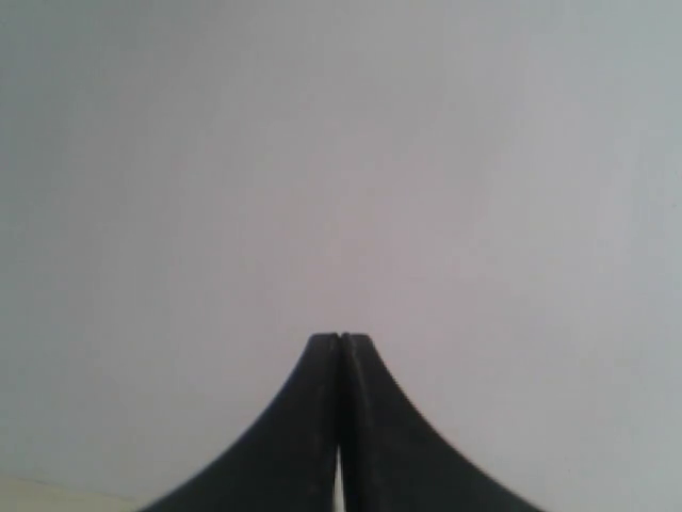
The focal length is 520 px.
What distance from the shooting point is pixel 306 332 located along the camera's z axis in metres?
0.632

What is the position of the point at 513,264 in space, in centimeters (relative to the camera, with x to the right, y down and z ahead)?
(20.5, 3.7, 61.9)

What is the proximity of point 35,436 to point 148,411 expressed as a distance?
0.137 m

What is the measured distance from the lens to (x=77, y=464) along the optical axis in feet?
2.112

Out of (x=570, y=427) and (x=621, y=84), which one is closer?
(x=621, y=84)

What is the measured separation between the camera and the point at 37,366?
2.043 feet

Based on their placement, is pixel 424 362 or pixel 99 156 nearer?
pixel 99 156

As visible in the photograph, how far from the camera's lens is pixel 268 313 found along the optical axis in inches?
24.69

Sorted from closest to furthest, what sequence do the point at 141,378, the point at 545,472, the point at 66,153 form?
the point at 66,153, the point at 141,378, the point at 545,472

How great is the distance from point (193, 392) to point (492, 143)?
1.506 feet

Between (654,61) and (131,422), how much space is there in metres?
0.735

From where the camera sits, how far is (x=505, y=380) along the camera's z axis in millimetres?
647

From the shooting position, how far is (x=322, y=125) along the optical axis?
587 mm

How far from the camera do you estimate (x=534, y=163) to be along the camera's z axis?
601mm

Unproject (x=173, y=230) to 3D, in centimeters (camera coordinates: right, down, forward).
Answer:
(-19.0, -0.2, 60.3)

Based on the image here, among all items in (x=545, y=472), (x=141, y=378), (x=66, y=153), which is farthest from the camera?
(x=545, y=472)

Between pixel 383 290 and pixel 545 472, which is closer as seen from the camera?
pixel 383 290

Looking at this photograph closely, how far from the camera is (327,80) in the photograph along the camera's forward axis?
57.9 centimetres

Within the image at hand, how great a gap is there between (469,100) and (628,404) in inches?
16.69

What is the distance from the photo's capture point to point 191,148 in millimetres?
587

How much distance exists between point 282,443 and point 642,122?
651mm

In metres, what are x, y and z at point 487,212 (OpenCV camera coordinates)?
(0.172, -0.023, 0.608)
